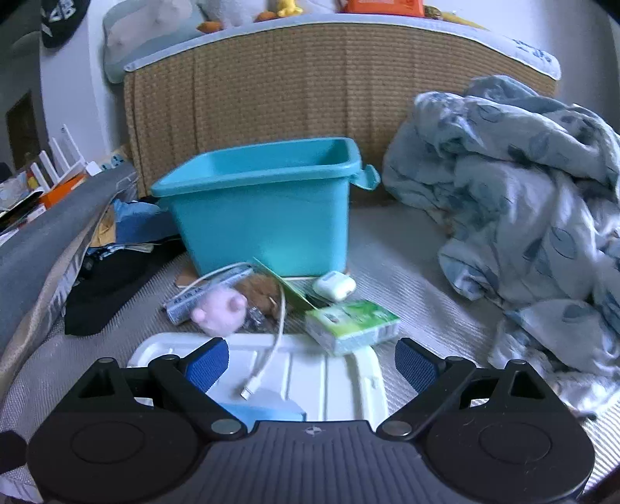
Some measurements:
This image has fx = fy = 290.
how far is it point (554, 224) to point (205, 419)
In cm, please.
about 34.6 cm
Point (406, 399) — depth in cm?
about 21.7 cm
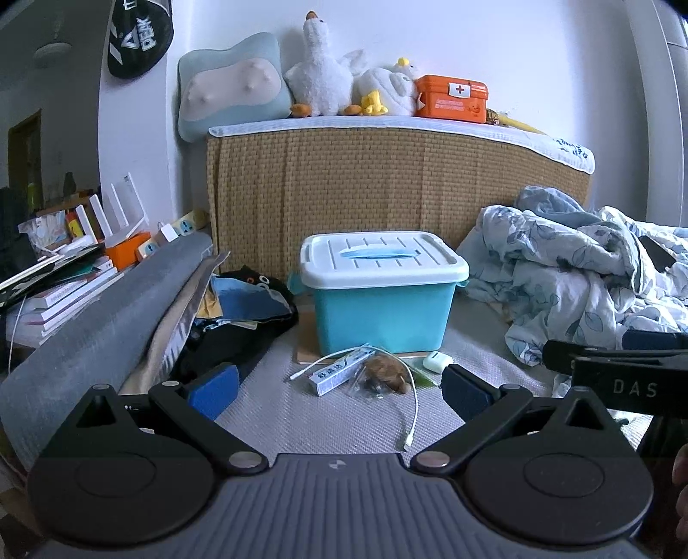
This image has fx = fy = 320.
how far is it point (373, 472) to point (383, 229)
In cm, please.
about 74.3 cm
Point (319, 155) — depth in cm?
about 71.1 cm
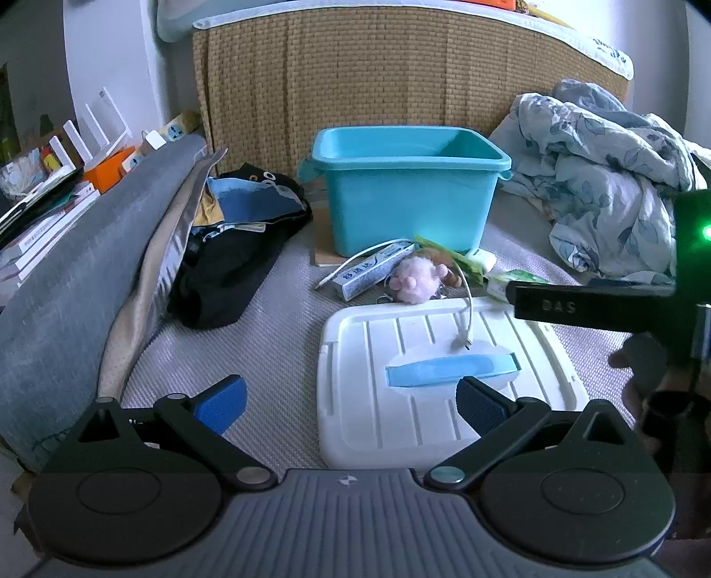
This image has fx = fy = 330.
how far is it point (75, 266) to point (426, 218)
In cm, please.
about 41.7 cm
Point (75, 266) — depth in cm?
about 23.4 cm
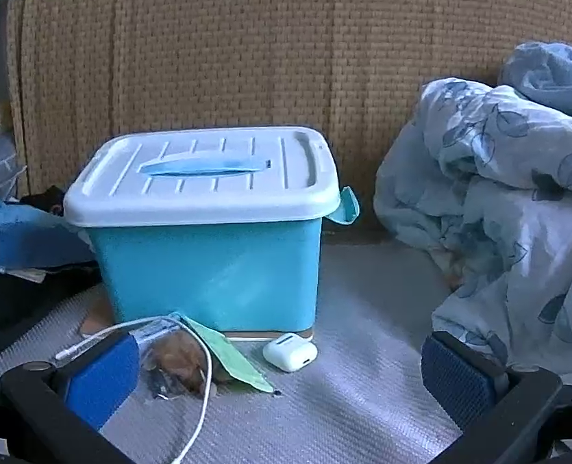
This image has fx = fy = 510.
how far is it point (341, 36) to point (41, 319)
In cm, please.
about 55.8 cm
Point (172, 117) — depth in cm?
about 74.9 cm
